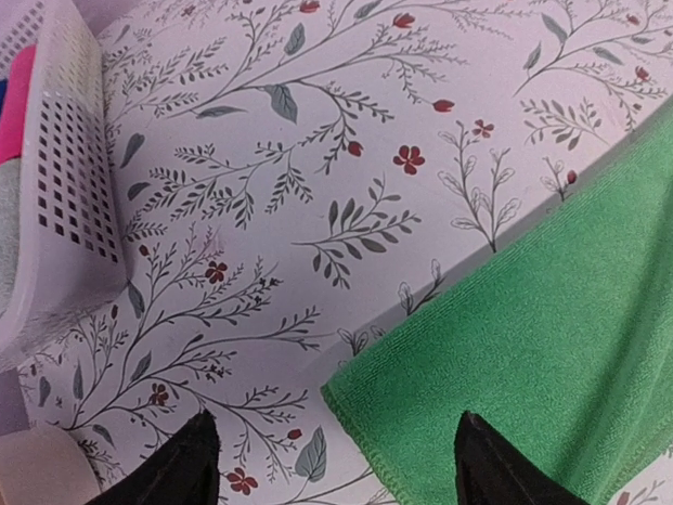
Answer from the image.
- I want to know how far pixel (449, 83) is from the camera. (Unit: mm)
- 194 millimeters.
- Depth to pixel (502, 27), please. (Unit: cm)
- 19.2 centimeters.
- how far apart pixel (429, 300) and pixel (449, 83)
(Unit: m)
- 0.125 meters.
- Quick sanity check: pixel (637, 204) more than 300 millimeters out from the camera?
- No.
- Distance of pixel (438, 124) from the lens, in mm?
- 192 millimeters.
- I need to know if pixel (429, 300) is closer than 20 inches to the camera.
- Yes.
